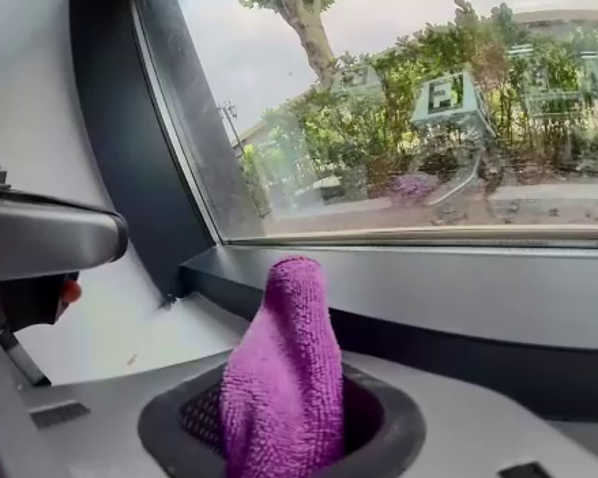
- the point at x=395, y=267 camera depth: 12.1 cm
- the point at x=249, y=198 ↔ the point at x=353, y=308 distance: 22.1 cm
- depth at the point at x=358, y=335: 10.2 cm
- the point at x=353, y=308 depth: 10.2 cm
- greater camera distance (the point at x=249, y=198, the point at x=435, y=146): The point at x=249, y=198
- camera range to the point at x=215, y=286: 21.9 cm
